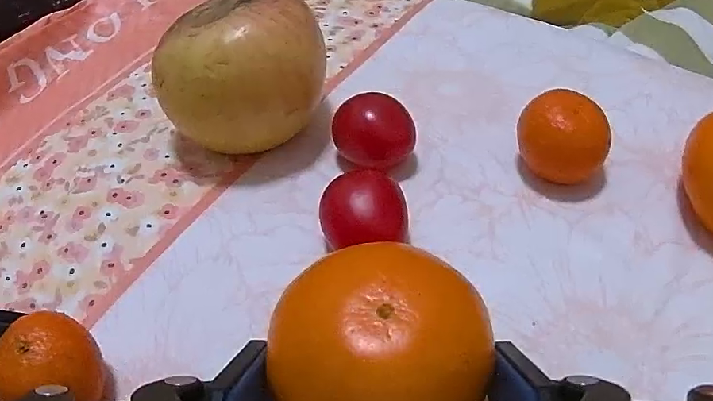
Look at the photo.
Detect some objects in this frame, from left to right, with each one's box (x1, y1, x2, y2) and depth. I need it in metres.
1. red cherry tomato: [319, 168, 407, 249], 0.191 m
2. red cherry tomato: [332, 92, 416, 170], 0.221 m

